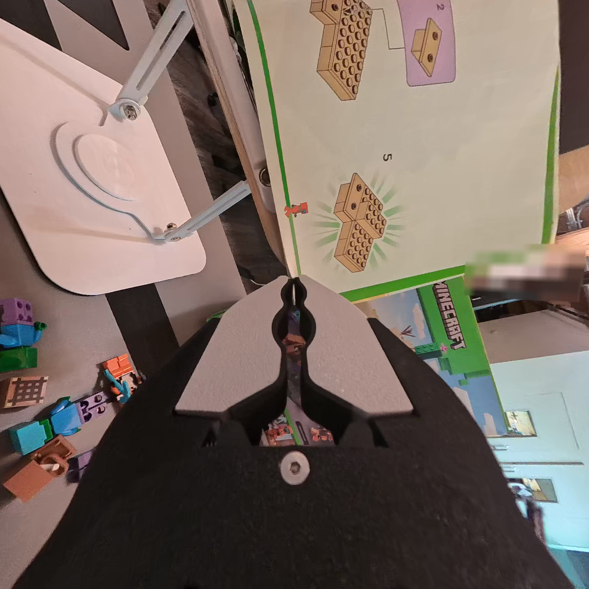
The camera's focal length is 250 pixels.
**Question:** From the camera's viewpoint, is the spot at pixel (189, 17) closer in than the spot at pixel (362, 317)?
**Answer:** nope

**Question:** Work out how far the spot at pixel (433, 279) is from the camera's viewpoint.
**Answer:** Roughly 16.5 cm from the viewpoint.

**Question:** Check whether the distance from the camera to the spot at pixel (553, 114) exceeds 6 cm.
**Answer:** yep

